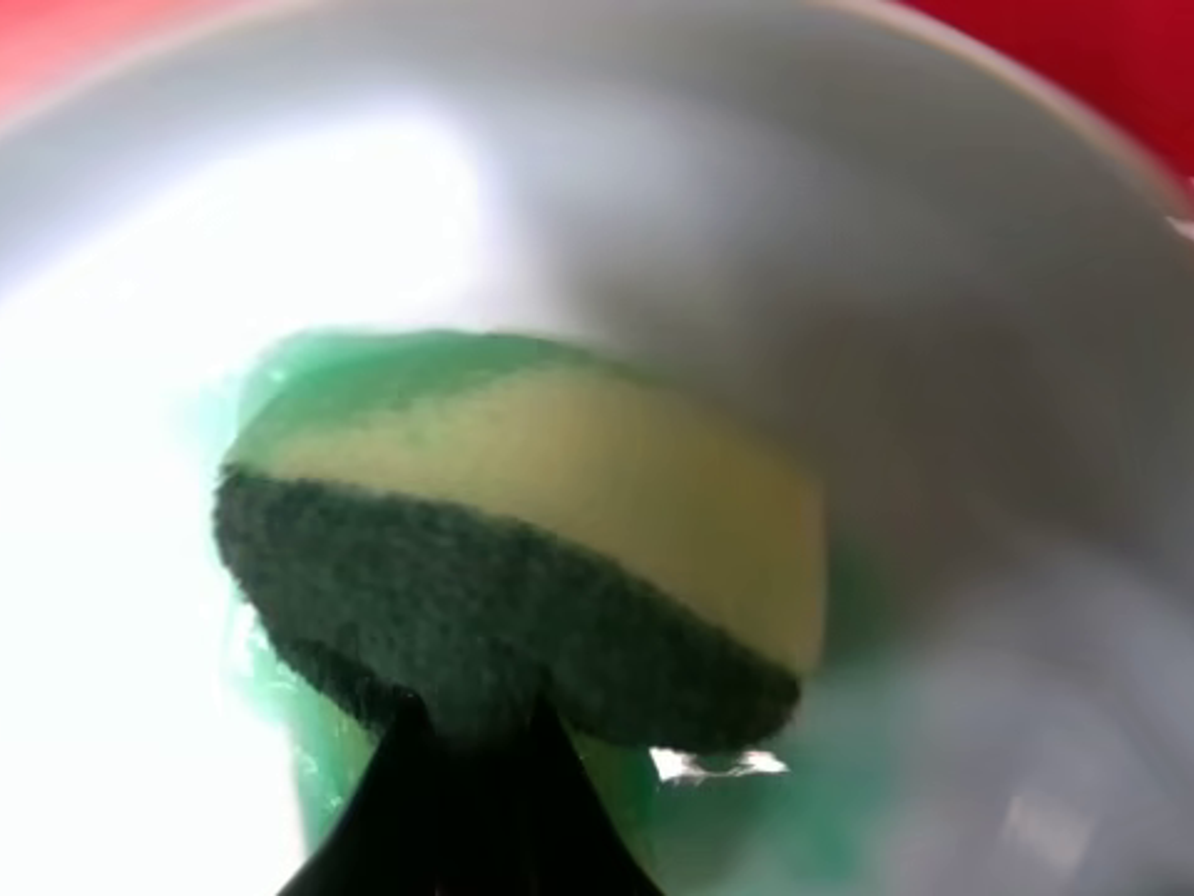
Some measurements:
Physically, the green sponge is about 72 millimetres in length.
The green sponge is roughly 42 millimetres across.
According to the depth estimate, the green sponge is 86 millimetres from the camera.
